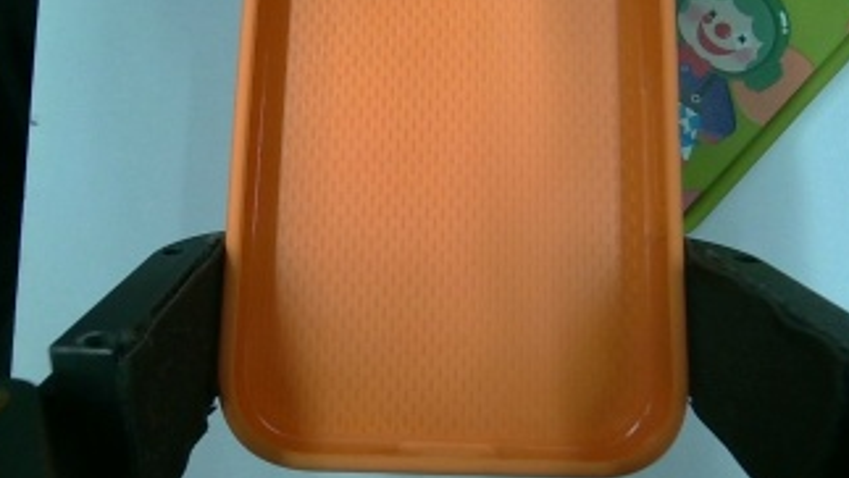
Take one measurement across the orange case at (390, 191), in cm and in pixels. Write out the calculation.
Real span ≈ 6.8 cm
Edge pixels: (232, 191), (676, 191)
Apparent span = 676 - 232 = 444 px
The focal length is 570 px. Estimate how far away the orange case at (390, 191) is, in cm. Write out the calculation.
Depth = focal length × real span / apparent span = 570 × 6.8 / 444 = 8.7 cm
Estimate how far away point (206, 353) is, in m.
0.080
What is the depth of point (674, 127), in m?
0.088
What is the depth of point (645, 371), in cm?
8.7
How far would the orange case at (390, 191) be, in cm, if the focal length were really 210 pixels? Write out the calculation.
Depth = focal length × real span / apparent span = 210 × 6.8 / 444 = 3.2 cm
